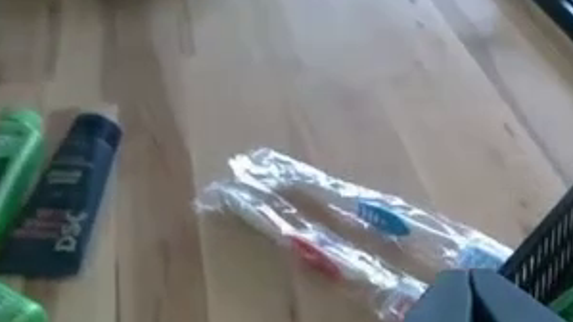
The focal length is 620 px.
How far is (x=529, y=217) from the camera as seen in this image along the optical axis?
1.153 ft

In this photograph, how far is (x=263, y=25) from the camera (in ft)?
1.759

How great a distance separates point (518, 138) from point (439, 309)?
1.159 feet

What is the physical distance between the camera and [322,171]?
0.396 meters

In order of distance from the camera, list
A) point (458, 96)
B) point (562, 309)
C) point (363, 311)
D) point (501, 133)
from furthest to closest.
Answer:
point (458, 96) > point (501, 133) > point (363, 311) > point (562, 309)

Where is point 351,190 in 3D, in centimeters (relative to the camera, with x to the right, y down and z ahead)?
(3.8, 1.7, 36.0)

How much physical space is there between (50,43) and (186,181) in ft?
0.674

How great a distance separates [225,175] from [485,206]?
0.522ft

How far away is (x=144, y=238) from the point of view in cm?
36.3

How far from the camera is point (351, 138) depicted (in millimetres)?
417

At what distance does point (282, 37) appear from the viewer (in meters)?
0.521

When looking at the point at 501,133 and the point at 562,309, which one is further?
the point at 501,133

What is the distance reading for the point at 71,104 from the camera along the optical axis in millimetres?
464

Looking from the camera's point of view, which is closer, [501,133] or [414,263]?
[414,263]

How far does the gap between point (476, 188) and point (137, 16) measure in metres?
0.330

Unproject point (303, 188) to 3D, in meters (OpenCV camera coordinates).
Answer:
(0.011, 0.016, 0.368)

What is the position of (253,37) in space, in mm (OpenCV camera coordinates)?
(-24, -100, 523)

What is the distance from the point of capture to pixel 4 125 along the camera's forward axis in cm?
41.1

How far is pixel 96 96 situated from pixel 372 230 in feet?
0.764

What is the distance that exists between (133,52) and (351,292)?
0.288 m

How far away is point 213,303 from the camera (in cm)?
32.5

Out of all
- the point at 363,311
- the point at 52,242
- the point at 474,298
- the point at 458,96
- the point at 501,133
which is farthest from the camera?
the point at 458,96

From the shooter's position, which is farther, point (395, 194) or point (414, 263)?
point (395, 194)
